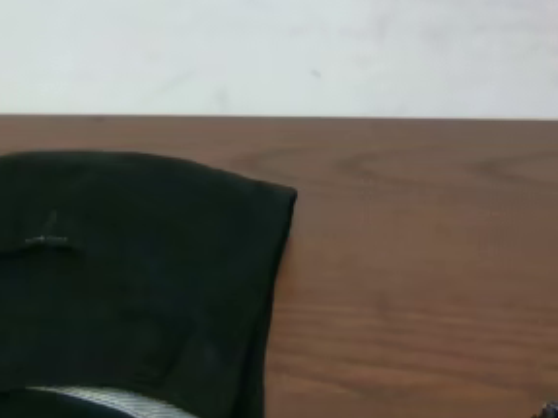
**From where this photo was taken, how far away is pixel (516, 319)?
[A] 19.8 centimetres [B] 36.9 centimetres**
[B] 36.9 centimetres

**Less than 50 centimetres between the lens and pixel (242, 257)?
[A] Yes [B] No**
[A] Yes

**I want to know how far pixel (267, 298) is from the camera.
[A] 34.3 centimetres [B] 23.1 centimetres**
[A] 34.3 centimetres

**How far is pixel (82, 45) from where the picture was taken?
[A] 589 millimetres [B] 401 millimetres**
[A] 589 millimetres

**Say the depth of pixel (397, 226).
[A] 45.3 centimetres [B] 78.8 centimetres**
[A] 45.3 centimetres

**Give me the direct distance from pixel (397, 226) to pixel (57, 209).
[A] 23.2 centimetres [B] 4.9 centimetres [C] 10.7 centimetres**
[A] 23.2 centimetres

